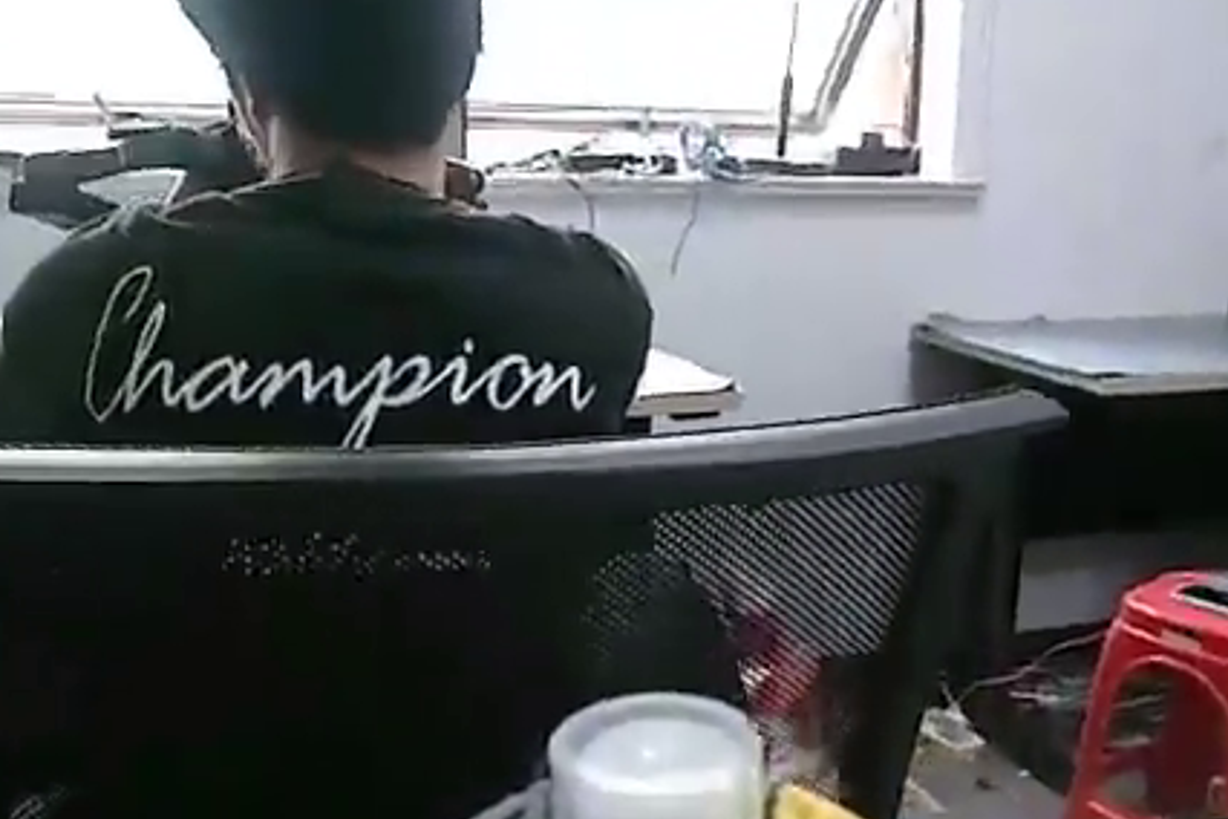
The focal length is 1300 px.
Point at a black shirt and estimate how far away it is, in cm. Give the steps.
Position in the image: (344, 307)
Edges: (11, 302), (651, 313)
Apparent size = sqrt((651 - 11)**2 + (313 - 302)**2) = 640 px
Physical size ~ 37.4 cm
Depth = focal length * physical size / apparent size = 1300 * 37.4 / 640 = 76.0 cm
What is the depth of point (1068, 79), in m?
2.245
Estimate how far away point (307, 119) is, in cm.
75.3
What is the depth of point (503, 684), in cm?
55.2
